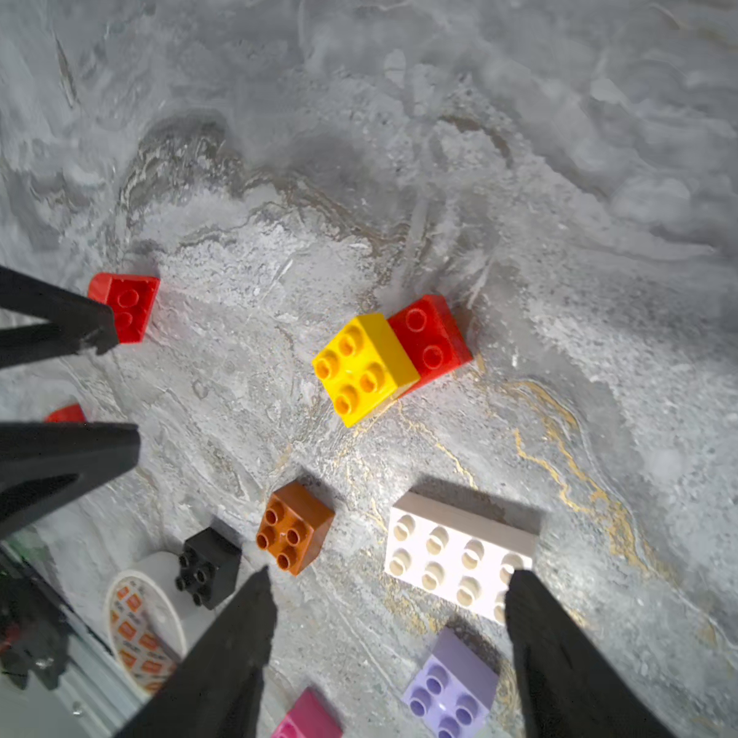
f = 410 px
**the move, not forward, that aims the claw at the lilac brick at x=451, y=690 in cm? Round it. Number only. Positive means right and up.**
(2, -12)

**Along the gripper's pointing direction, how far is the fingertip plane from the lilac brick at x=451, y=690 in cm? Round it. Number only.**
4

**Nearer to the end effector: the yellow brick at x=365, y=372 or the small orange lego brick at x=296, y=521?**
yellow brick

